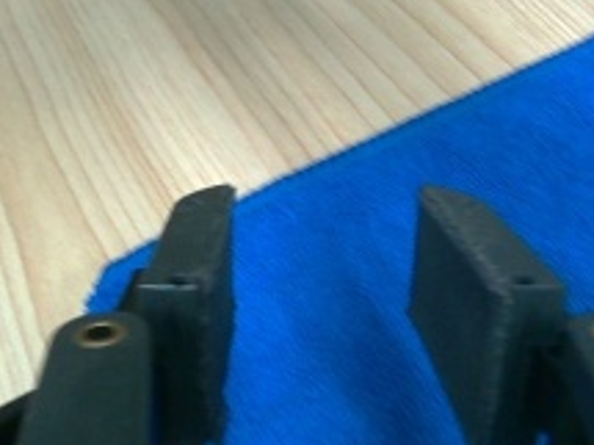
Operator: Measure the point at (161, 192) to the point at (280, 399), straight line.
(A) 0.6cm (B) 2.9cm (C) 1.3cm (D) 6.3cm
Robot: D
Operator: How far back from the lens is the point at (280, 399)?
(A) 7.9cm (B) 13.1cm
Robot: B
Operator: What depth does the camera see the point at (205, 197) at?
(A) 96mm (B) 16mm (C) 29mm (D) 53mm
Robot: A
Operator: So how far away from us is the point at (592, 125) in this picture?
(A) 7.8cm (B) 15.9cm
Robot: B
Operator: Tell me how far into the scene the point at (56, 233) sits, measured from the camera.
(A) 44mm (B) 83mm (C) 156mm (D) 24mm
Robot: C
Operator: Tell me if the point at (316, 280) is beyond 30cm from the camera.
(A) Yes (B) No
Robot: B
